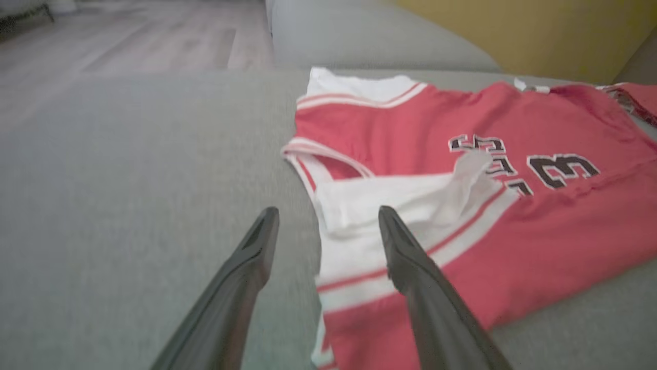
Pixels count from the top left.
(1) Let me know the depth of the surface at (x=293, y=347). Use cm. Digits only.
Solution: 12.0
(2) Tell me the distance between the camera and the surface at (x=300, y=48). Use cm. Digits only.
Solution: 56.5
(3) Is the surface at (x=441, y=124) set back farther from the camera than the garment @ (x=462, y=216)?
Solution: Yes
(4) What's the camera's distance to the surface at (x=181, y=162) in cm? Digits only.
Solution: 18.8
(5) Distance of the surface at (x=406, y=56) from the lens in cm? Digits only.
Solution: 55.6
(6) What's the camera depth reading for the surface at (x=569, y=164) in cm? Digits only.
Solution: 22.4
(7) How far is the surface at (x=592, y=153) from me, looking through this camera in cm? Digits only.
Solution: 23.9
